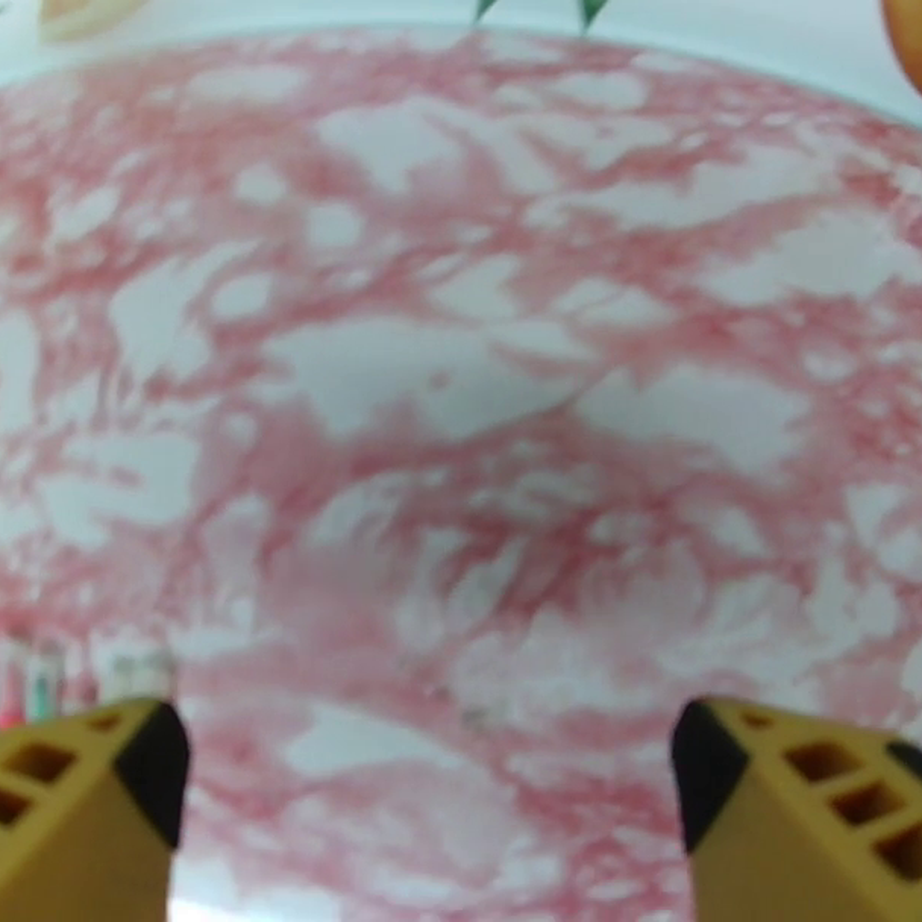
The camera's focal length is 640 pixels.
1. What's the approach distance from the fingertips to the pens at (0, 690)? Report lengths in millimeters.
82
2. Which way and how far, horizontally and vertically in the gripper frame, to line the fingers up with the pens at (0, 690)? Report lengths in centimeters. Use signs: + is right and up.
(-19.8, -11.6)
